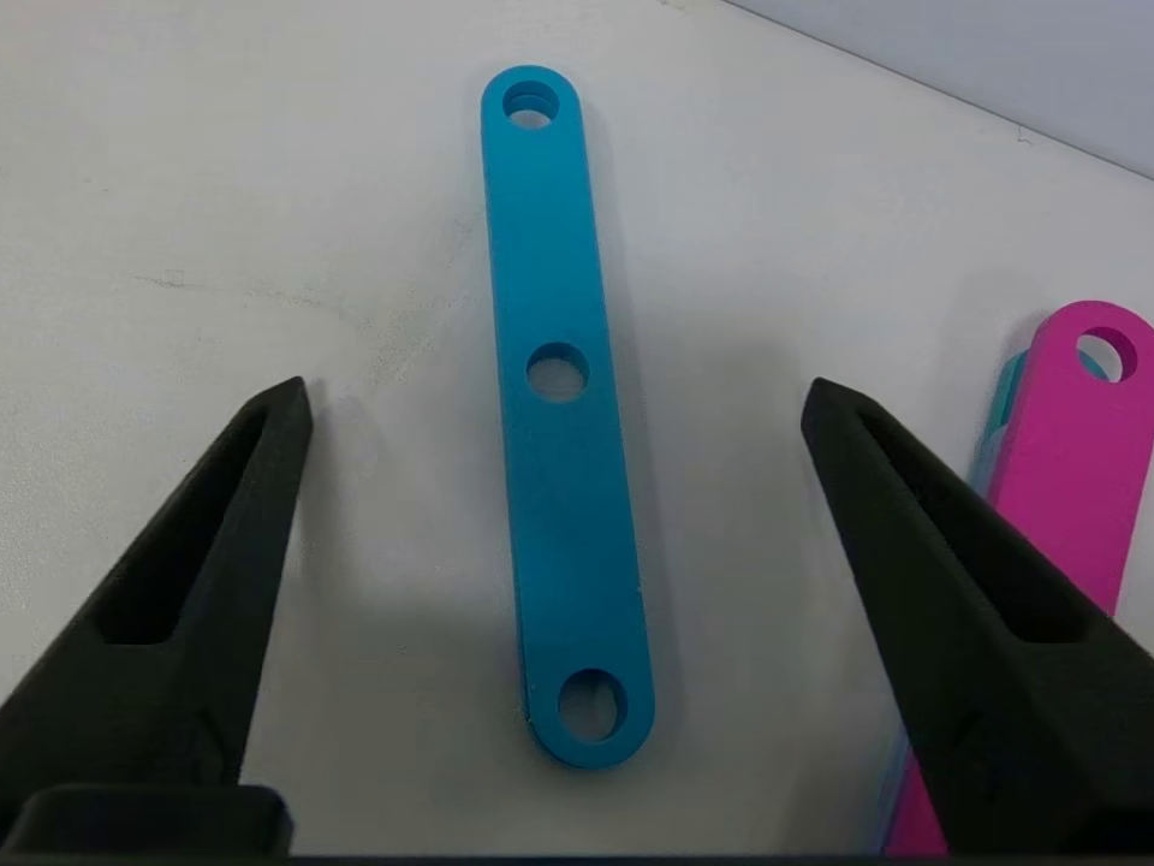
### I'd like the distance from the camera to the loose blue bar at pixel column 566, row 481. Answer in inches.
Looking through the camera, the loose blue bar at pixel column 566, row 481 is about 4.7in away.

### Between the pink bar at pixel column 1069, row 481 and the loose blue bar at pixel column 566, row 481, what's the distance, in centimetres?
The Euclidean distance from the pink bar at pixel column 1069, row 481 to the loose blue bar at pixel column 566, row 481 measures 7.4cm.

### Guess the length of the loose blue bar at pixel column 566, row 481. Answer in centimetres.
Judging from the image, the loose blue bar at pixel column 566, row 481 is about 11.6cm long.

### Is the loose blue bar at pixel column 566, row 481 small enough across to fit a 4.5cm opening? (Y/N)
Y.

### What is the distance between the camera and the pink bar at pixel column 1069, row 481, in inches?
The depth of the pink bar at pixel column 1069, row 481 is 4.5in.

